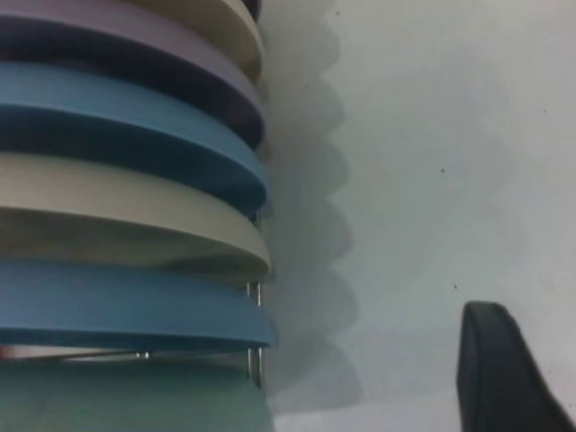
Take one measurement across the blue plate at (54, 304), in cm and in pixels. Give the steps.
True size ≈ 2.9 cm
Edge pixels: (134, 350), (138, 272)
Apparent size = √((138 − 134)² + (350 − 272)²) = 78 px
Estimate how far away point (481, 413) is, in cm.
8.9
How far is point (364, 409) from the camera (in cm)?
32.0
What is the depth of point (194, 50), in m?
0.27
